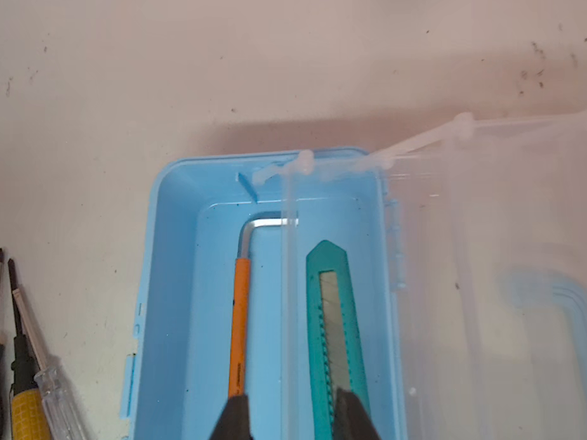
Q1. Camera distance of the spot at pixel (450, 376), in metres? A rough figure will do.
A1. 0.30 m

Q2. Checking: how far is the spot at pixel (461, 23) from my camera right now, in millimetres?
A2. 364 mm

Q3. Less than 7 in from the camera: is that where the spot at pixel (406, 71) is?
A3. Nope

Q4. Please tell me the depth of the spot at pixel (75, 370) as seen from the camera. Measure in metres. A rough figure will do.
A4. 0.34 m

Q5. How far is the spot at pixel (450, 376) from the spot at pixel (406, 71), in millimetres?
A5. 227 mm

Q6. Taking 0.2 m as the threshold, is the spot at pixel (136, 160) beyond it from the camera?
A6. Yep

